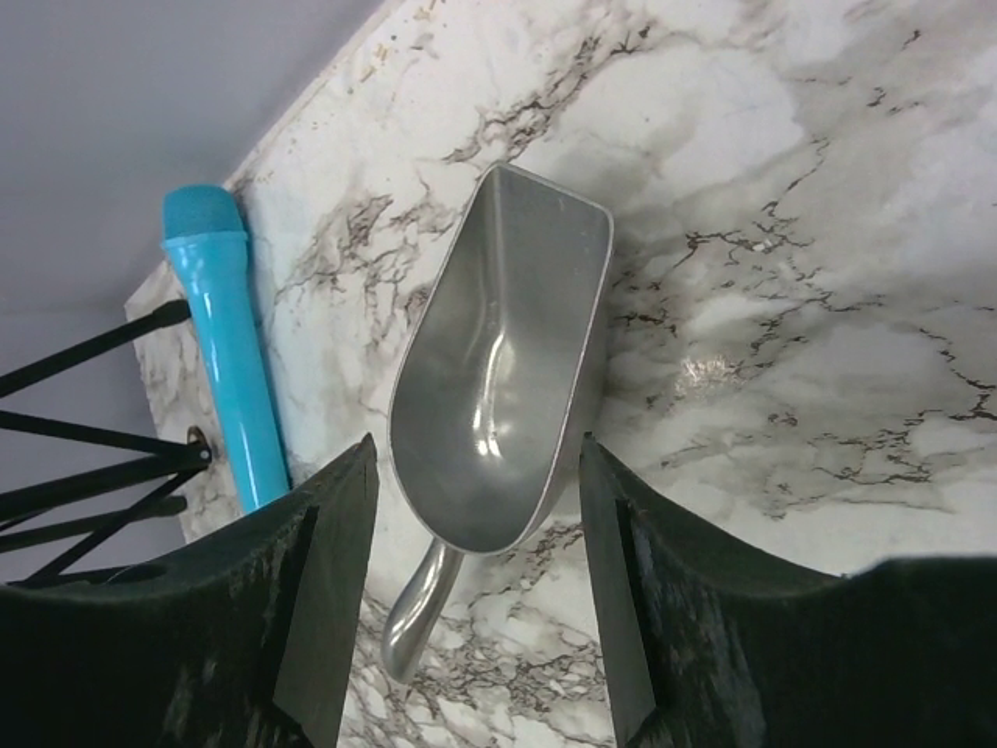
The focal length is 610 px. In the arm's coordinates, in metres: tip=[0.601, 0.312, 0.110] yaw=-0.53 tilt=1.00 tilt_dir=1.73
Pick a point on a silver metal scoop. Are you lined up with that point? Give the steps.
Silver metal scoop: at (499, 374)
Where the gripper would land, going straight down: (660, 402)
Gap right in the picture: about -0.075 m
Gap up in the picture: about 0.002 m
Picture right, in the arm's axes = (cos(yaw), sin(yaw)) = (cos(-0.53), sin(-0.53)) = (0.863, -0.506)
Picture up, in the arm's axes = (-sin(yaw), cos(yaw)) = (0.506, 0.863)
Move = gap right * picture right + gap up * picture up = -0.075 * (0.863, -0.506) + 0.002 * (0.506, 0.863) = (-0.064, 0.040) m
New position = tip + move = (0.601, 0.312) + (-0.064, 0.040) = (0.537, 0.352) m
Distance to move = sqrt((-0.064)^2 + 0.040^2) = 0.075 m
Lined up (within 0.02 m)? 0.075 >= 0.02, so no
